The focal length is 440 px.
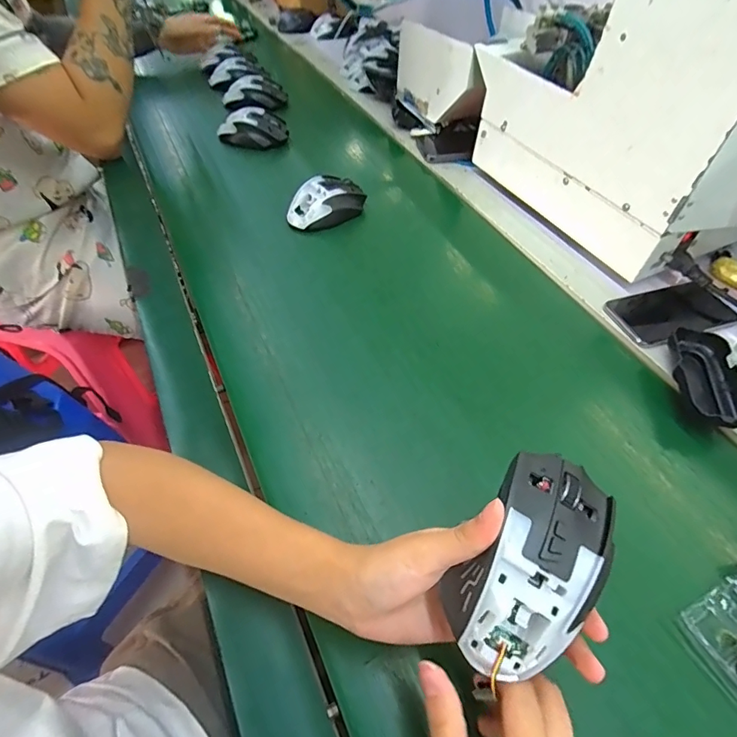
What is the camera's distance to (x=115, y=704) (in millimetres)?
382

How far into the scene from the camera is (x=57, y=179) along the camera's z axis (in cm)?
78.0

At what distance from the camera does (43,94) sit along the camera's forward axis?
0.570 metres

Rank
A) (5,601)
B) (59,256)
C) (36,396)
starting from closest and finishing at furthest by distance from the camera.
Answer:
(5,601) < (36,396) < (59,256)

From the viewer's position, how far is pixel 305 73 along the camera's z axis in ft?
3.442

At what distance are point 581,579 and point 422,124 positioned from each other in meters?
0.785

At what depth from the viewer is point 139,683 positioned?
1.375 ft

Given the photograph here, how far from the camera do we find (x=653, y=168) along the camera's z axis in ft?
1.477

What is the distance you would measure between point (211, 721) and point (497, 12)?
45.80 inches

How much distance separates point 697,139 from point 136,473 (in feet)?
1.823

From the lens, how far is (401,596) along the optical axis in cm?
22.9

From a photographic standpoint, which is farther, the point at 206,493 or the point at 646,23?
the point at 646,23

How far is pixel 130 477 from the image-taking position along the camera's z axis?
297mm

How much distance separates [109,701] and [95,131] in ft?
2.304

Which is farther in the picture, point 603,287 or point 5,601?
point 603,287

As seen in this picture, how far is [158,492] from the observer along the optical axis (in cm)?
29.7

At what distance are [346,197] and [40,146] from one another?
54.3 cm

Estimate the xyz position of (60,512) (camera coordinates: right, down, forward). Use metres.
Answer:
(-0.186, 0.087, 0.262)

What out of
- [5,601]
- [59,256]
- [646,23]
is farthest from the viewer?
[59,256]

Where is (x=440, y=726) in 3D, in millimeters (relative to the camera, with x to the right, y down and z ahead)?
(35, 172, 210)

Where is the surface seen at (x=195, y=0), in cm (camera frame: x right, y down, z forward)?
(-55.1, -117.4, 139.0)

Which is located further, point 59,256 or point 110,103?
point 59,256

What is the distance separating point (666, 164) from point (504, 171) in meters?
0.235
